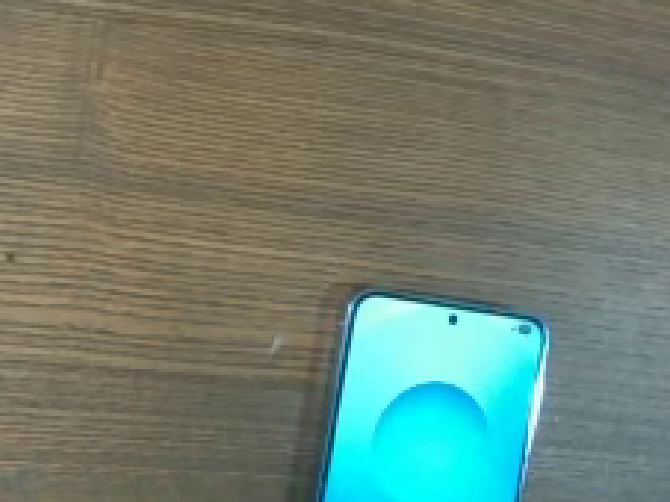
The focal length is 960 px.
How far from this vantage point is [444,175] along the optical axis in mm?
320

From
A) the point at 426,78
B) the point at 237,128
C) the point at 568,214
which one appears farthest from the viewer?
the point at 568,214

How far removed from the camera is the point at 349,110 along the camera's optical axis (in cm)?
30.8

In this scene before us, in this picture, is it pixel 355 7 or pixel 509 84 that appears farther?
pixel 509 84

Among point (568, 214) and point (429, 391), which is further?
point (568, 214)

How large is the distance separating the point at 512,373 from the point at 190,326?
0.11 m

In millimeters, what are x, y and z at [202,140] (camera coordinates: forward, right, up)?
(292, -41, 34)

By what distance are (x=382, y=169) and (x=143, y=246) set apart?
0.08 metres

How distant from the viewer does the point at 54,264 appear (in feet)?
0.91

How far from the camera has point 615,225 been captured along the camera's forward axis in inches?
13.55

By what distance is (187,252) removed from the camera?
292 mm

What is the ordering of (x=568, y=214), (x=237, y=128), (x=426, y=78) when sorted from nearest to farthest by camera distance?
(x=237, y=128), (x=426, y=78), (x=568, y=214)

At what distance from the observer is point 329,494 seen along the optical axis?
12.03 inches

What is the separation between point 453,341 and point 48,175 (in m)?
0.14

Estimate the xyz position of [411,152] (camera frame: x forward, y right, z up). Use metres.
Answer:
(0.316, 0.024, 0.032)

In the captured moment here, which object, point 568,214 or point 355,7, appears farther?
point 568,214

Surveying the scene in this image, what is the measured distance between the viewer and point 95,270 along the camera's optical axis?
0.28 meters

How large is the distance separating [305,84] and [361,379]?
9.5 cm

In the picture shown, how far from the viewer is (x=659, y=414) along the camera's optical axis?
1.163 feet

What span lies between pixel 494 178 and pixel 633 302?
6.9 centimetres

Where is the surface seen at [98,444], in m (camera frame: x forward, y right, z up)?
(0.285, -0.072, -0.058)

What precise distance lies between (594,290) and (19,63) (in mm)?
206

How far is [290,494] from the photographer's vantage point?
308 millimetres
